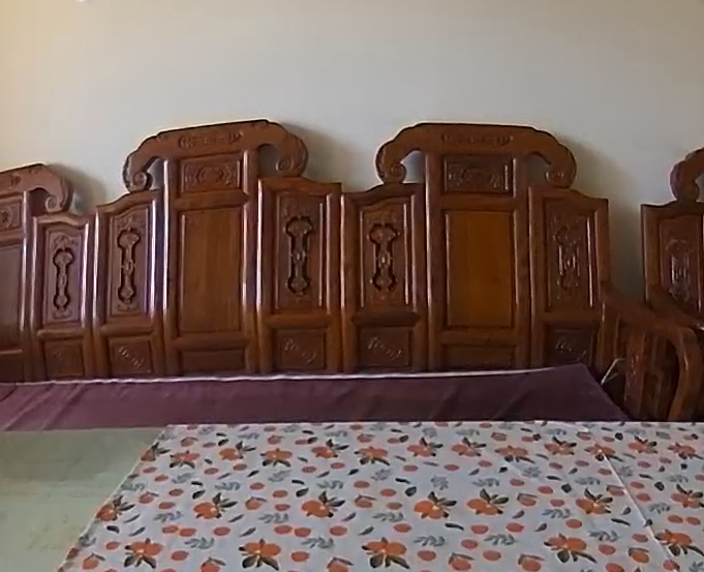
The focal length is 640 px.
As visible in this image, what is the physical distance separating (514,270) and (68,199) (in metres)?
1.28

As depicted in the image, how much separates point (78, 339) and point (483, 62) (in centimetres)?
135.4

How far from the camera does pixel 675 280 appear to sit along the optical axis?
5.210 ft

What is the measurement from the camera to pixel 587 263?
1.61 m

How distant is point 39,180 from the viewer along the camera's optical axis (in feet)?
5.74

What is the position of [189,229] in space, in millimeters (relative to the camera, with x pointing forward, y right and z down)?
(1710, -440, -169)

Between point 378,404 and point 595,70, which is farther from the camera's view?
point 595,70

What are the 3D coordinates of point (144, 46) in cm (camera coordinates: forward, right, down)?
(171.0, -59.8, -73.1)

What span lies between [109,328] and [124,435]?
31.44 inches

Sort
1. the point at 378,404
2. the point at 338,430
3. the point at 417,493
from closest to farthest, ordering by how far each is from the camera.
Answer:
the point at 417,493, the point at 338,430, the point at 378,404

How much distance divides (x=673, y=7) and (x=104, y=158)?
1.68 m

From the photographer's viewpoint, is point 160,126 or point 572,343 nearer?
point 572,343

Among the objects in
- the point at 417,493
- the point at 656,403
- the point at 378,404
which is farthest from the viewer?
the point at 378,404

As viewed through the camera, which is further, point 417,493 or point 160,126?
point 160,126

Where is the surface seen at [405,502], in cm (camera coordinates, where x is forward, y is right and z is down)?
(74.6, 6.6, 26.4)

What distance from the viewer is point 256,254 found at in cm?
168.6

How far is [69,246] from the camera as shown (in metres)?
1.75

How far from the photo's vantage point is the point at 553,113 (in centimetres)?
165.2

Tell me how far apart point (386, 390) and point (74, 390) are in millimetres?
833

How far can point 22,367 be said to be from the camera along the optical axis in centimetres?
173.5

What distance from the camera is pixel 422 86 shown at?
1.67 metres

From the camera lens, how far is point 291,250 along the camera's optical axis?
1.68m

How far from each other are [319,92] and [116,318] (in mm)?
829
